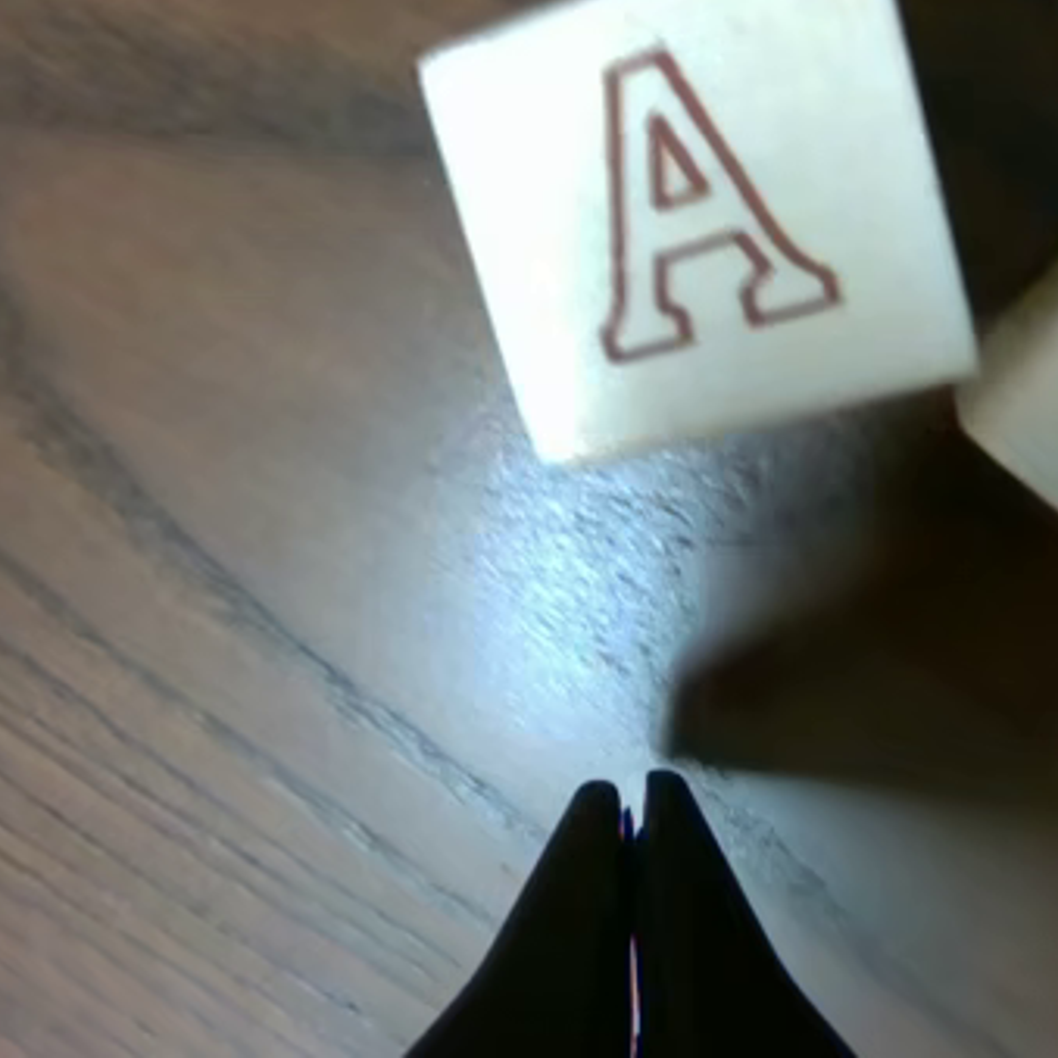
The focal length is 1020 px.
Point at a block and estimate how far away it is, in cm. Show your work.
Position in the image: (681, 138)
Edges: (468, 248), (924, 139)
Span in the image = √((924 − 468)² + (248 − 139)²) = 469 px
True span ≈ 3.0 cm
Depth = focal length × true span / span in the image = 1020 × 3.0 / 469 = 6.5 cm
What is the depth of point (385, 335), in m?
0.105
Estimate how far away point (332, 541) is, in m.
0.113
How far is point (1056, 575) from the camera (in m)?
0.092
